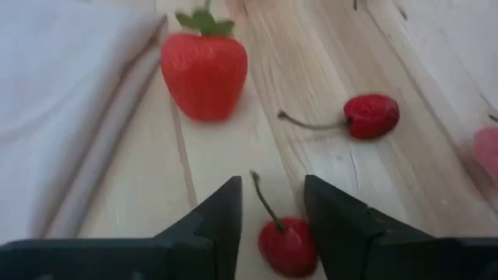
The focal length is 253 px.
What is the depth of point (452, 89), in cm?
12.2
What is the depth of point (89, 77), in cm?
12.3
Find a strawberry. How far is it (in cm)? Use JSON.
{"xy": [204, 65], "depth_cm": 10.3}
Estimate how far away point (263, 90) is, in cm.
13.2
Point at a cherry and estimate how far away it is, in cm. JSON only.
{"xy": [288, 245], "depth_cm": 9.6}
